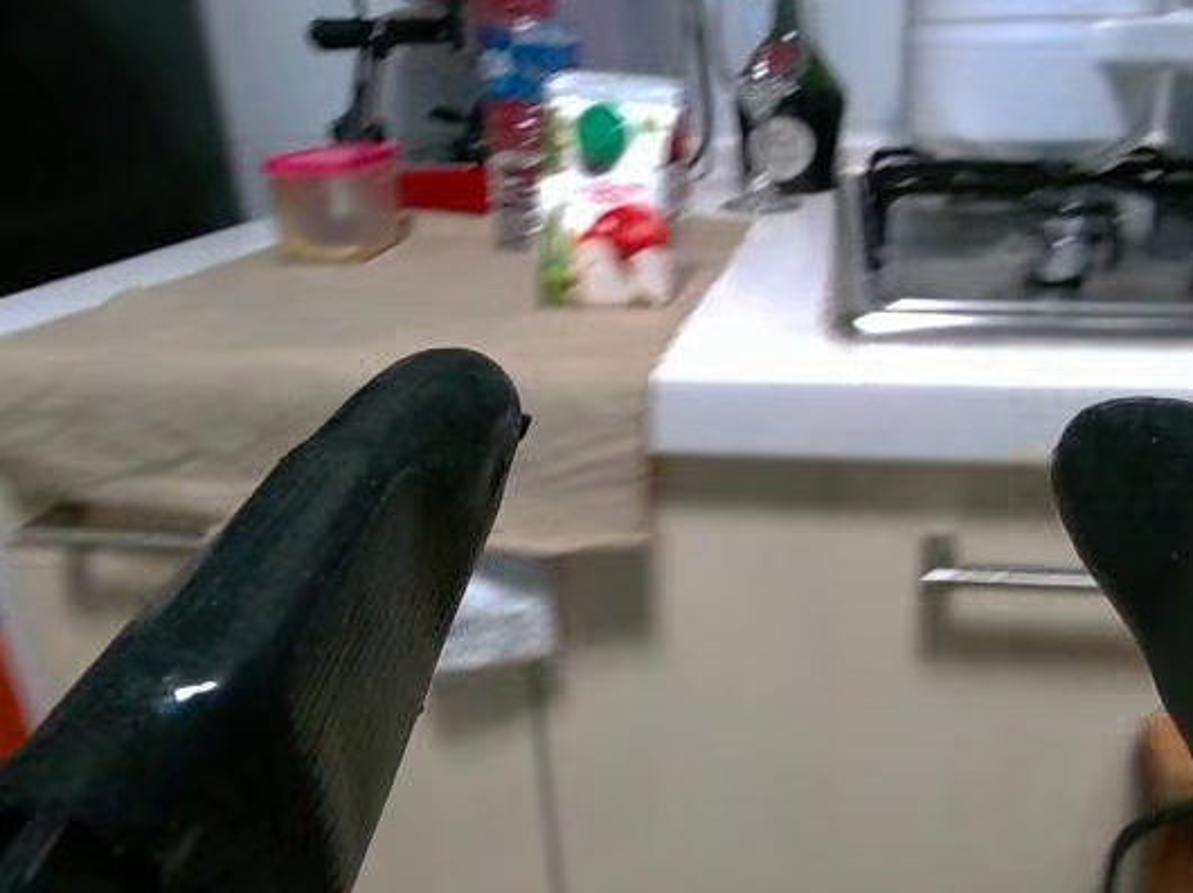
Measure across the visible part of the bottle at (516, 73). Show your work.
Actual span ~ 5.4 cm
Edges: (480, 78), (567, 68)
Apparent span = sqrt((567 - 480)**2 + (78 - 68)**2) = 88 px
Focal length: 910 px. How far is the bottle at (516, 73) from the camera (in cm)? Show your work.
Depth = focal length * actual span / apparent span = 910 * 5.4 / 88 = 55.8 cm
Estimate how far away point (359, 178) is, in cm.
58.9
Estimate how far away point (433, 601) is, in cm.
8.3
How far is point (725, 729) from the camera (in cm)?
43.7
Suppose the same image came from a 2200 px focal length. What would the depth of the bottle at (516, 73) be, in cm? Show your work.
Depth = focal length * actual span / apparent span = 2200 * 5.4 / 88 = 135.0 cm
